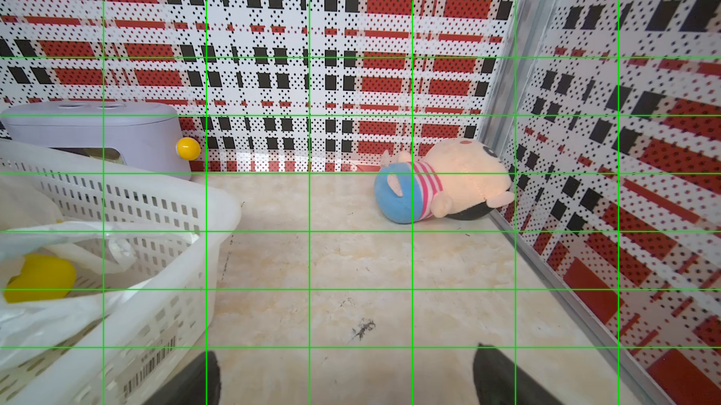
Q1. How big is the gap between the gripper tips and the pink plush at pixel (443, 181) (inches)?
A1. 11.3 inches from the fingertips.

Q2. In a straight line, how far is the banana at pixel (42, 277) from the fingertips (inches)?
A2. Estimated at 9.7 inches.

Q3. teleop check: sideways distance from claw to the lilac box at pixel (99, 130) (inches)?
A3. That's 12.5 inches left.

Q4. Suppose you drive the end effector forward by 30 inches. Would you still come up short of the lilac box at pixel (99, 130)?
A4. no

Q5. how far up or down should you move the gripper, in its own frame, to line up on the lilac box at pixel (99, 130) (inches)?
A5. Roughly 1.3 inches up.

